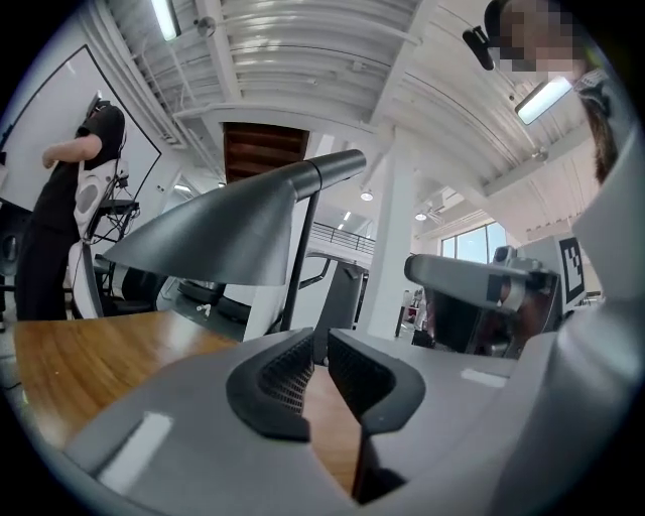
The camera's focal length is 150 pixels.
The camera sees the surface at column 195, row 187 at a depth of 2.95 m.
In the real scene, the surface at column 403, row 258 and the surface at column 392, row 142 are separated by 1.36 m, point to point.
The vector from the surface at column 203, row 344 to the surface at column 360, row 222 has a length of 7.18 m.
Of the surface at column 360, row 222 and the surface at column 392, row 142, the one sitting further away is the surface at column 360, row 222.
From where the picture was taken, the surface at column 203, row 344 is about 0.39 m away.
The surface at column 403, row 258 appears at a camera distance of 1.09 m.
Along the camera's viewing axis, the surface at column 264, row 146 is 1.91 m out.
